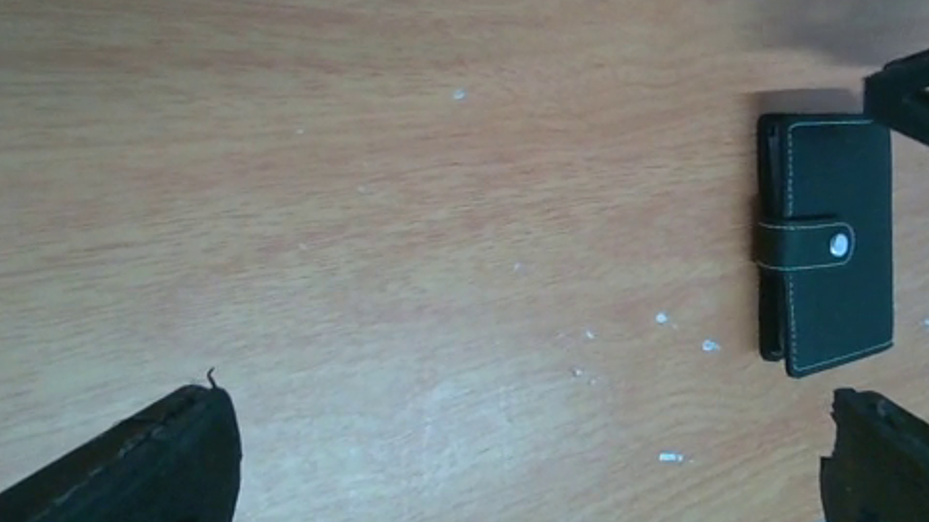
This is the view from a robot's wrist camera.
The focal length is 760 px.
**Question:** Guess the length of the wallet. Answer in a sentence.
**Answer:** I'd guess 10.5 cm.

